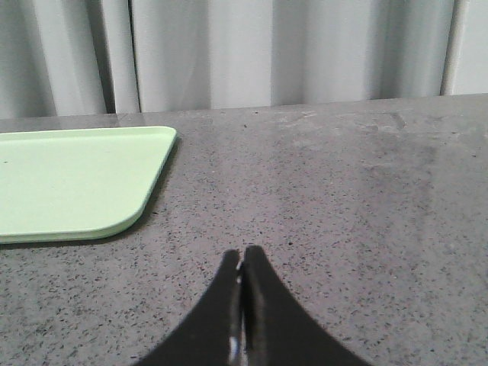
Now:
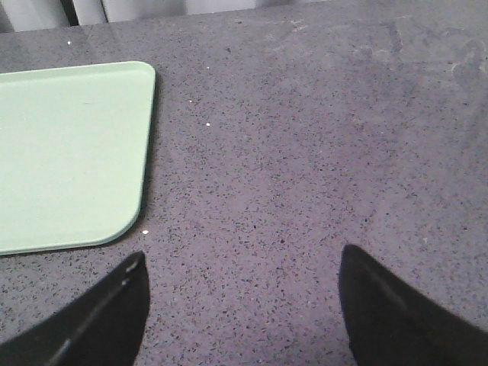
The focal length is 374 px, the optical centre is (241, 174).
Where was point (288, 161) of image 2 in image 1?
[298, 189]
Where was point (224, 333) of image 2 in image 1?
hidden
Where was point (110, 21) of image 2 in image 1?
[143, 112]
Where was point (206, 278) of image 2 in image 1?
[202, 270]
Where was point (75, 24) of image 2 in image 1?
[112, 112]
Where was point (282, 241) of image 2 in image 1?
[290, 243]
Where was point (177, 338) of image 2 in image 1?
[160, 319]
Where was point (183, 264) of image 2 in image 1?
[179, 258]
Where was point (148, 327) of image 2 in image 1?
[128, 309]
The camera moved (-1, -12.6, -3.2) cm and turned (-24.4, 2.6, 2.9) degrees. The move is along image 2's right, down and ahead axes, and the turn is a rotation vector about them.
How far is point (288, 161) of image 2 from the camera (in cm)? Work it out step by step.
Same point in image 1: (298, 189)
Lens distortion: small
With the camera's turn undone = (298, 189) rotated by (24.4, -2.6, -2.9) degrees = (281, 20)
Disparity in y = 20 − 161 = -141 px
Pixels from centre = 20 − 174 = -154 px
Depth = (focal length × move down − pixels from centre × move ahead) / disparity = (374 × (-12.6) − (-154) × (-3.2)) / (-141) = (-4712.4 − 492.8) / (-141) = -5205.2 / (-141) = 36.9 cm
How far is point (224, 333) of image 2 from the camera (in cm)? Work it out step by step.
Same point in image 1: hidden, so can't triangulate
Depth ≈ 26.6 cm
